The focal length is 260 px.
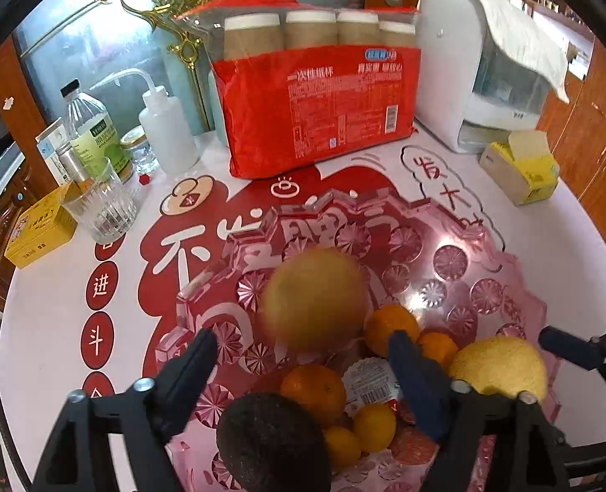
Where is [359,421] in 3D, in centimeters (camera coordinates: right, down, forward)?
(3.8, 11.3, 13.7)

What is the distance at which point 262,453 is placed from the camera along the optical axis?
3.48 inches

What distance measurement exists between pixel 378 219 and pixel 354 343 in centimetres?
10.0

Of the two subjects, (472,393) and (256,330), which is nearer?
(472,393)

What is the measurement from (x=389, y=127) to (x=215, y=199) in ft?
0.84

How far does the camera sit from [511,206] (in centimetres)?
28.8

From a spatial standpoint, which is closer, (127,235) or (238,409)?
(238,409)

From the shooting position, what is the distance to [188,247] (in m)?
0.26

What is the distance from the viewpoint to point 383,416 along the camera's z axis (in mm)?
136

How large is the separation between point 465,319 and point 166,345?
8.67 inches

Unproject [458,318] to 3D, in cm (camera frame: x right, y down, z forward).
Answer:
(13.0, 5.7, 18.0)

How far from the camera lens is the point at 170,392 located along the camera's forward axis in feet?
0.21

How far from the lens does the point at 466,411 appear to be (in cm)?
5.5

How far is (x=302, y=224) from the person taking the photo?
19.0 cm

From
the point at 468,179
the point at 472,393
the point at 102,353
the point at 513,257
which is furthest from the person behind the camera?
the point at 468,179

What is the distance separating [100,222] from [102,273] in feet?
0.20

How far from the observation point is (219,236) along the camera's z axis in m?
0.26
